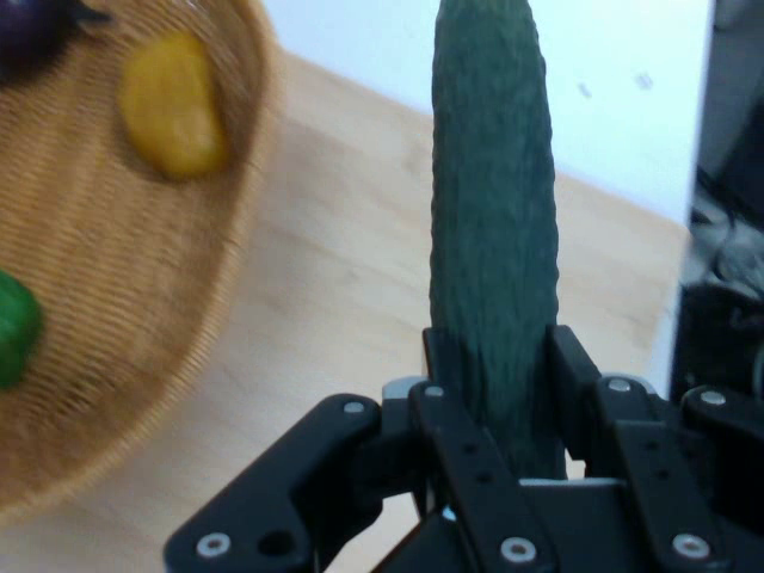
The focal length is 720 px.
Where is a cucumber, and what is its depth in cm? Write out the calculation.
Location: (497, 238)
Edge pixels: (432, 241), (557, 237)
Size in pixels = √((557 - 432)² + (241 - 237)²) = 125 px
Actual size ≈ 3.5 cm
Depth = focal length · actual size / size in pixels = 720 · 3.5 / 125 = 20.2 cm
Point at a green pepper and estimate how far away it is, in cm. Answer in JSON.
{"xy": [16, 330], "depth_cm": 36.5}
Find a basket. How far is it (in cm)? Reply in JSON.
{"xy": [133, 358], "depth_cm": 41.4}
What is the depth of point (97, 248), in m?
0.431
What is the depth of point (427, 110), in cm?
49.8
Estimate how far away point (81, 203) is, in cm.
43.8
